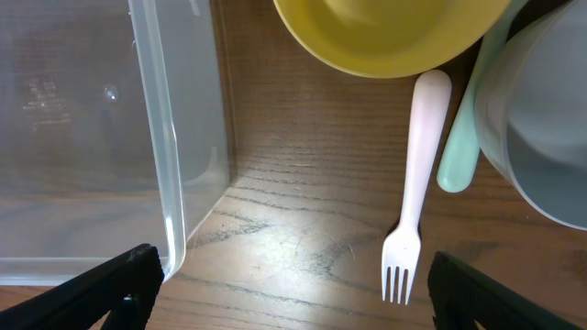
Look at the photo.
(1) To blur out the fork near (402, 244) for privacy, which half of the image should I blur, left or right? Answer in JSON.
Solution: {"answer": "right"}
(2) If someone said the camera shows the pale green utensil handle near (457, 166) on the gripper's right, would you disagree or agree? Answer in JSON.
Solution: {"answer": "agree"}
